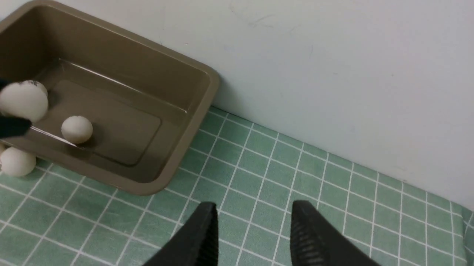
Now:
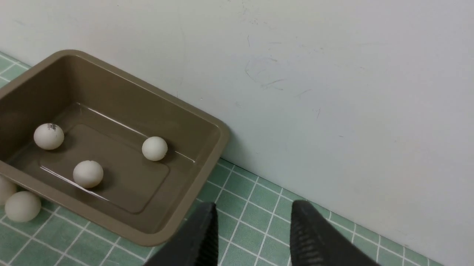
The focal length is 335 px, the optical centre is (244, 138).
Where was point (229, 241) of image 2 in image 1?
[227, 186]
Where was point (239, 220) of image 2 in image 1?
[236, 166]
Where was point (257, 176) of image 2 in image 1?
[252, 123]
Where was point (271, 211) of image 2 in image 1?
[269, 156]
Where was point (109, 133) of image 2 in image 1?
[94, 87]
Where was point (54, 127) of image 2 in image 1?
[35, 83]
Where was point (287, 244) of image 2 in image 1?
[285, 186]
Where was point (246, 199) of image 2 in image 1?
[242, 146]
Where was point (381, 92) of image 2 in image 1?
[376, 20]
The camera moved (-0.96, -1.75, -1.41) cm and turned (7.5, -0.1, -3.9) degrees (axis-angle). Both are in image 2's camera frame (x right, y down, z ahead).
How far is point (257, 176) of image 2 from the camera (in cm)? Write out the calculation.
Match in image 1: (252, 123)
Lens distortion: small
Corrected for the turn = (252, 123) rotated by (-7.5, 0.1, 3.9) degrees = (252, 168)
Parallax in y = 168 - 176 = -8 px, too small to triangulate
Depth by eye ≈ 61.2 cm
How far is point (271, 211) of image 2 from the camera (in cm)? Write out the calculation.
Match in image 1: (269, 156)
Lens distortion: small
Corrected for the turn = (269, 156) rotated by (-7.5, 0.1, 3.9) degrees = (267, 202)
Parallax in y = 202 - 211 = -9 px, too small to triangulate
Depth by eye ≈ 57.6 cm
